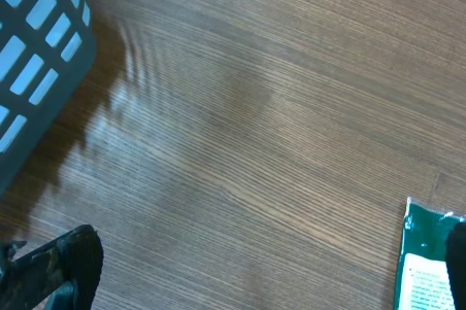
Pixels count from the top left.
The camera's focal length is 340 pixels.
In the tool frame, the green packet is offset from the fingertips by 0.115m to the right, 0.157m down and 0.103m forward.
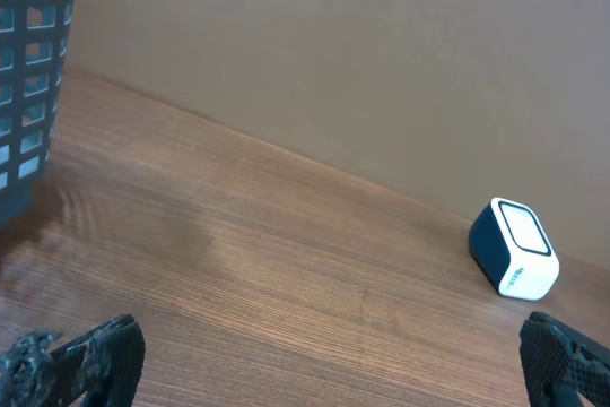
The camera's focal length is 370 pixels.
In the tool frame, the basket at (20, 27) is offset from the fingertips by 0.182m to the left, 0.071m up and 0.164m forward.
